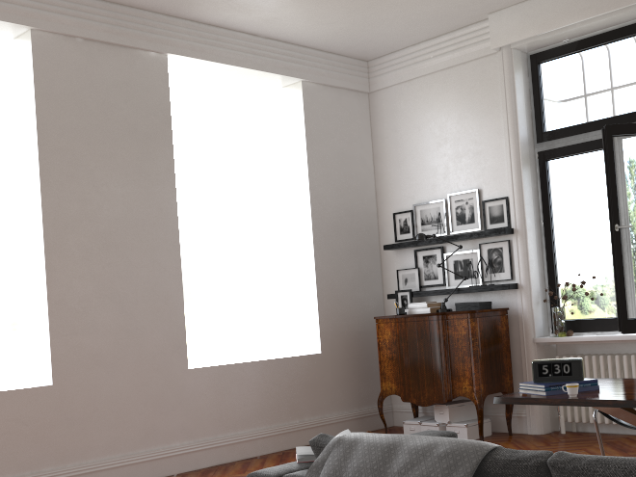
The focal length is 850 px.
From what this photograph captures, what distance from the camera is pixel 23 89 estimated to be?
6.84 m

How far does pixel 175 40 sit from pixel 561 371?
4.67 metres

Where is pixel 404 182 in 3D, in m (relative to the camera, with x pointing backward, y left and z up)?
(-9.13, -0.92, 0.59)

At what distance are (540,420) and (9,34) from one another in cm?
570

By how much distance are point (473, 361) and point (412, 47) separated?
134 inches

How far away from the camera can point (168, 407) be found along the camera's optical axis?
7.22m

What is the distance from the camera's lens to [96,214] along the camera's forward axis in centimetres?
696

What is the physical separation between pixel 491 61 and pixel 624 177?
1903 mm

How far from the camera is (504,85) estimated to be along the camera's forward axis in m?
8.23

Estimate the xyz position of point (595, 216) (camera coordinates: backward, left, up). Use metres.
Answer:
(-7.87, -2.54, 0.20)

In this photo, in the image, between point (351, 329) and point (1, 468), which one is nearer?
point (1, 468)

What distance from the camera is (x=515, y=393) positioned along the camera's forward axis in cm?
478

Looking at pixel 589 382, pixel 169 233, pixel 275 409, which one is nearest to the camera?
pixel 589 382

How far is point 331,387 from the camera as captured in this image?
8.61 meters

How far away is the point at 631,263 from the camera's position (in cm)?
712

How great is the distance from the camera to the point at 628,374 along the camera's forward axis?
7.45 m

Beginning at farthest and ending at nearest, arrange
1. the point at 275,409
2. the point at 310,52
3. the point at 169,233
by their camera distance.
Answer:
the point at 310,52 > the point at 275,409 > the point at 169,233

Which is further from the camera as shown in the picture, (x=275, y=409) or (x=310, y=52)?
(x=310, y=52)

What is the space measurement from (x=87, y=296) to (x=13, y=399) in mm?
992

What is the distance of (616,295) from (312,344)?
3027 millimetres

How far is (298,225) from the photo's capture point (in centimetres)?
881

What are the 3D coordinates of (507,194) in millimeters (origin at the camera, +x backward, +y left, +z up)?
(-8214, -1811, 421)

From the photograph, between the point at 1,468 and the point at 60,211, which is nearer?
the point at 1,468
